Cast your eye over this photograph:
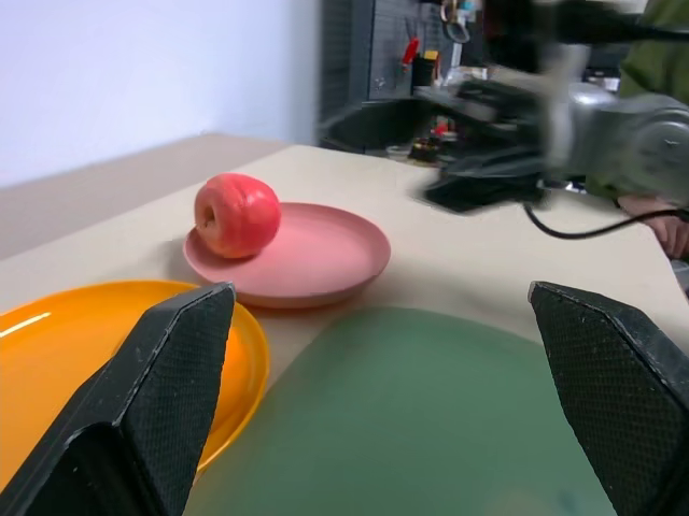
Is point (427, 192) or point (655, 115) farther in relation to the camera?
point (655, 115)

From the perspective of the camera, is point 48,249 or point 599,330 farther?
point 48,249

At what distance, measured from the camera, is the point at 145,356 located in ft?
0.214

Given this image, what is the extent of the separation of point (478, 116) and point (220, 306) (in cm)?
19.1

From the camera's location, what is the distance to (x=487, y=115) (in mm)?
225

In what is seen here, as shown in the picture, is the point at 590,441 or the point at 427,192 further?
the point at 427,192

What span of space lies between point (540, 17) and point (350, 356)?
0.734ft

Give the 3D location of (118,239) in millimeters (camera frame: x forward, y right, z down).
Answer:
(429, -232, -22)

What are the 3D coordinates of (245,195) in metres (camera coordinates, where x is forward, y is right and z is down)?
(0.359, -0.084, -0.056)

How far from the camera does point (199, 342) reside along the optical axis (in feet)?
0.266

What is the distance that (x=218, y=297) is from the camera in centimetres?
9.2

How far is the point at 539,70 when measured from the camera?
0.213 m

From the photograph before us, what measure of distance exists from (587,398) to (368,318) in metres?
0.256

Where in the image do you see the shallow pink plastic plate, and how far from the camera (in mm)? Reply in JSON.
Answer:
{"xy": [322, 259], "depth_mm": 408}

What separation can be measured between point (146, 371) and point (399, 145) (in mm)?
216

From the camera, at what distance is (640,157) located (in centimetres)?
24.8

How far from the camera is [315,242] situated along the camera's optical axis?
17.31 inches

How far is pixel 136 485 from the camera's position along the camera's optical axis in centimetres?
6.0
